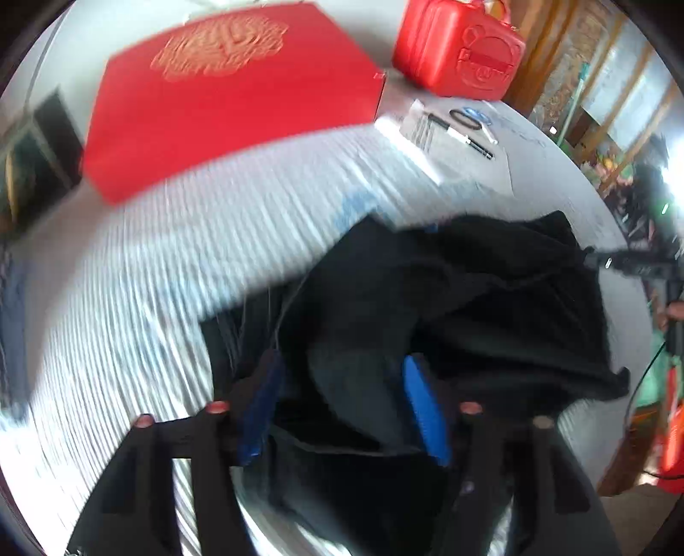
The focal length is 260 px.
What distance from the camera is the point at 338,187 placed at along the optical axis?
9.75 inches

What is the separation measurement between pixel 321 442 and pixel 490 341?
0.483 ft

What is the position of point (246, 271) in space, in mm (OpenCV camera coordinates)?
(-73, -12, 203)

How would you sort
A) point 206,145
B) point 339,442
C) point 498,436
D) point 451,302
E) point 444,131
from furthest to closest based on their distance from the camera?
point 444,131
point 206,145
point 451,302
point 339,442
point 498,436

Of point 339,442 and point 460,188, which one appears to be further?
point 460,188

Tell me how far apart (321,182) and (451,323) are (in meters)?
0.18

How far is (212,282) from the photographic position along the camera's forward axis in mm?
196

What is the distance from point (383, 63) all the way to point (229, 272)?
0.57m

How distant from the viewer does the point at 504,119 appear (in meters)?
0.40

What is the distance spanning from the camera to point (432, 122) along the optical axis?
1.054 ft

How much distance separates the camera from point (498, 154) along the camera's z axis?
0.32m

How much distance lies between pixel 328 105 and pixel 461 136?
8.11 inches

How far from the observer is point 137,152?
7.55 inches

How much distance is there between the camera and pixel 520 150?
0.35 m

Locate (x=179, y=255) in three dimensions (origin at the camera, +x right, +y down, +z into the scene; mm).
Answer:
(-141, -28, 202)

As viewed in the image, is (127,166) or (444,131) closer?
(127,166)

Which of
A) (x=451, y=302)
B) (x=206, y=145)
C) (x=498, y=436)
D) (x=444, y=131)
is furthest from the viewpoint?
(x=444, y=131)

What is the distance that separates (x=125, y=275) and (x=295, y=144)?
0.764 ft

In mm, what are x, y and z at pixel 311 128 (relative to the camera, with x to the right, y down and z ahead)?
(-33, -195, 279)

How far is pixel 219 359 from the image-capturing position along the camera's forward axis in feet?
0.55

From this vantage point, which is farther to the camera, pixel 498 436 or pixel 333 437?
pixel 333 437

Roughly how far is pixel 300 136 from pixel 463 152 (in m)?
0.22

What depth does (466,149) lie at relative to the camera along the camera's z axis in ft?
1.00
